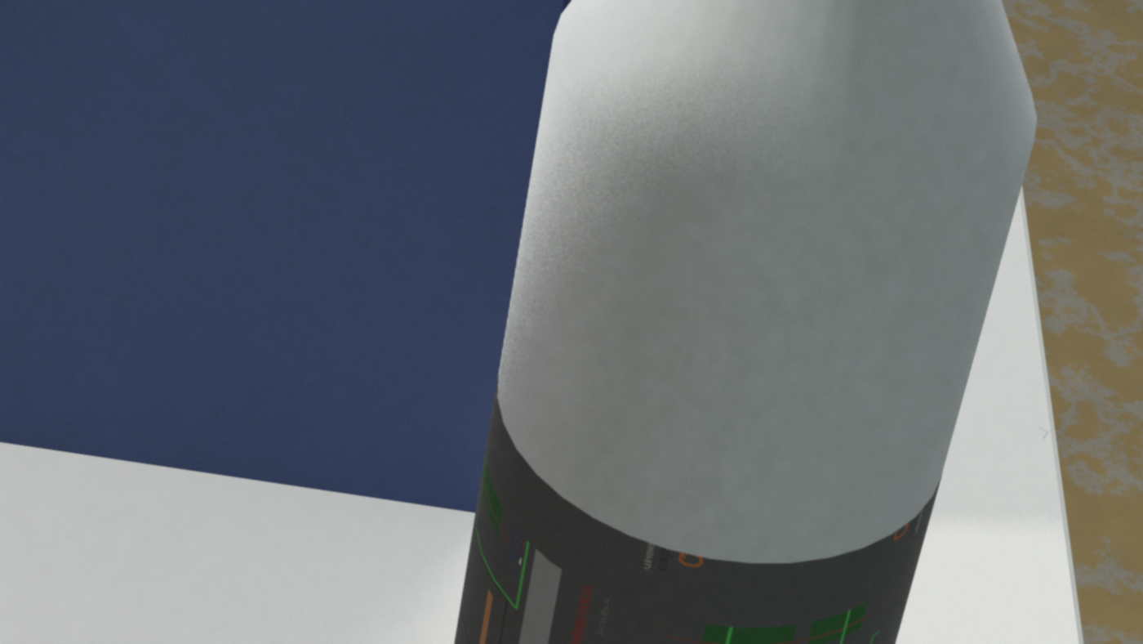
Would you say the point at [811, 642] sits under 130 centimetres away from the camera? -> Yes.
Does the point at [757, 568] lie farther from the camera than the point at [344, 279]? -> No.
nearer the camera? the point at [524, 137] or the point at [670, 509]
Reply in plain English. -> When the point at [524, 137] and the point at [670, 509] are compared by distance to the camera, the closer is the point at [670, 509].
Estimate depth: the point at [889, 418]. Reply in plain English. -> The z-distance from the camera to the point at [889, 418] is 56.6 centimetres.
the camera and the point at [1117, 643] less than 100 centimetres apart? -> No.
